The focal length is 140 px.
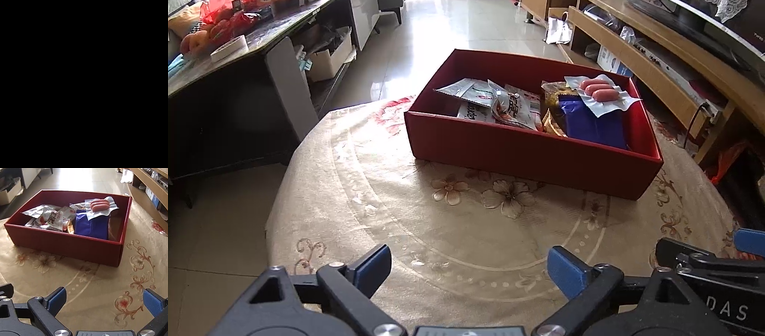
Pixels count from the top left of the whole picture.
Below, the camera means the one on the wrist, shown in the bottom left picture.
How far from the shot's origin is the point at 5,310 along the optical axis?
3.09 inches

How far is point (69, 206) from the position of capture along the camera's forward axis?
1.401 feet

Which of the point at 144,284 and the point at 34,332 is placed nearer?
the point at 34,332

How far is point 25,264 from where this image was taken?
0.313m

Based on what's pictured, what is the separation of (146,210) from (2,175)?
99.4 centimetres

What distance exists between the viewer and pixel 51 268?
0.989 feet

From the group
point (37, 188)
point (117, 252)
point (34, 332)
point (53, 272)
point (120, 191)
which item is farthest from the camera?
point (37, 188)

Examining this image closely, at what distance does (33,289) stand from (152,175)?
694 millimetres

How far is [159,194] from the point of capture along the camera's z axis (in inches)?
20.06

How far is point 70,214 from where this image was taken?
0.380 meters

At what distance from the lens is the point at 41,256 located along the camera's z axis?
32.4 centimetres

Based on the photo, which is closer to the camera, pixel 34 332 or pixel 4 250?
pixel 34 332

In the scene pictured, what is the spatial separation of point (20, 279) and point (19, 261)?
0.050 metres

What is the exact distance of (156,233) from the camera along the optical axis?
0.344 meters

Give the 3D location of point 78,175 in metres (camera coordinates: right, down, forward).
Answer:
(-0.084, -0.859, 1.479)

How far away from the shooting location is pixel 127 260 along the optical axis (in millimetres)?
299

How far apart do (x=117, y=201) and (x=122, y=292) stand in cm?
23.9

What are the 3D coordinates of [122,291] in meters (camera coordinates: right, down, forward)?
(0.069, 0.073, 0.256)

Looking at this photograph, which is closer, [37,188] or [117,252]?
[117,252]

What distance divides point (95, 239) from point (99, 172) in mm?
1608

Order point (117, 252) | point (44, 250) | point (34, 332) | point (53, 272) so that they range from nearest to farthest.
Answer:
point (34, 332), point (117, 252), point (53, 272), point (44, 250)

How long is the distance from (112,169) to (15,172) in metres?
1.214

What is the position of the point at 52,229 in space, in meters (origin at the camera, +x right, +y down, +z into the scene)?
(-0.068, -0.049, 0.310)
